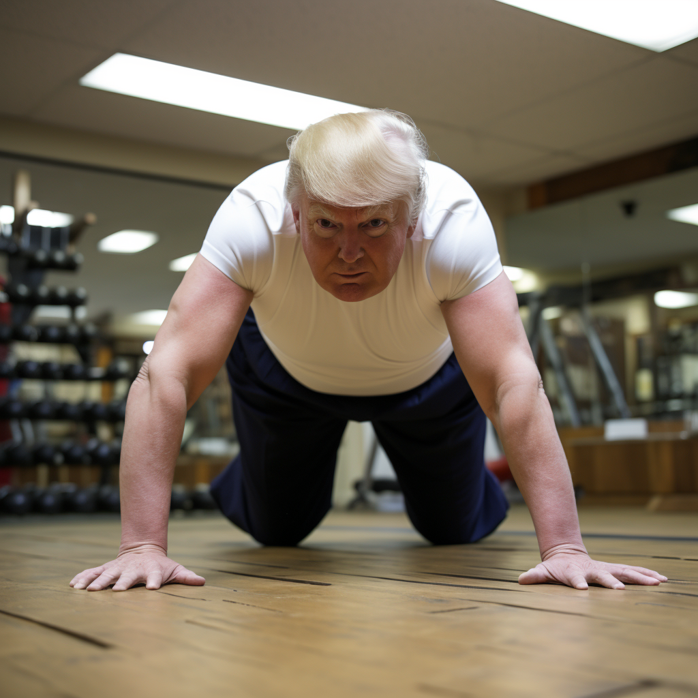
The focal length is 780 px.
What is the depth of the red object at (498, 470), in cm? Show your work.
Endpoints: (502, 455), (511, 480)
Physical size ≈ 12.5 cm
Size in pixels = √((511 - 502)² + (480 - 455)²) = 27 px
Depth = focal length × physical size / size in pixels = 780 × 12.5 / 27 = 361.1 cm
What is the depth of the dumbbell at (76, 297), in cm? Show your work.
Endpoints: (67, 297), (87, 297)
Physical size ≈ 9.3 cm
Size in pixels = 87 - 67 = 20 px
Depth = focal length × physical size / size in pixels = 780 × 9.3 / 20 = 362.7 cm
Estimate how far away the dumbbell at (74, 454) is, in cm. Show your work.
Endpoints: (61, 445), (90, 462)
Physical size ≈ 15.8 cm
Size in pixels = √((90 - 61)² + (462 - 445)²) = 34 px
Depth = focal length × physical size / size in pixels = 780 × 15.8 / 34 = 362.5 cm
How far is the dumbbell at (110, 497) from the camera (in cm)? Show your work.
Endpoints: (109, 485), (109, 511)
Physical size ≈ 11.8 cm
Size in pixels = 511 - 485 = 26 px
Depth = focal length × physical size / size in pixels = 780 × 11.8 / 26 = 354.0 cm
